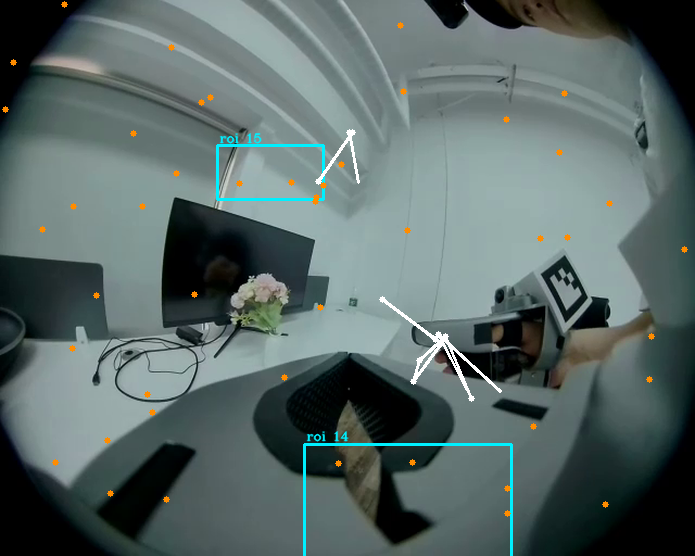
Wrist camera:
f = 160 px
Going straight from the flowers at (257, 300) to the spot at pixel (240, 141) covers 903 mm.
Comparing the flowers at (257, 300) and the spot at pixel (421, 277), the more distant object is the spot at pixel (421, 277).
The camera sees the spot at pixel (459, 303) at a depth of 1032 mm.
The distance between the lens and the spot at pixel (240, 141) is 644 mm.
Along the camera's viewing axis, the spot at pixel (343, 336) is 787 mm out.
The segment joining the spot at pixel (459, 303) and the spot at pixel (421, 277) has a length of 337 mm.
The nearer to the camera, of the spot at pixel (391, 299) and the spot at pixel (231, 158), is the spot at pixel (231, 158).
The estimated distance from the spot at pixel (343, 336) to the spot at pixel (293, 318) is 303 mm.
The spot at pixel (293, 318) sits 878 mm from the camera.
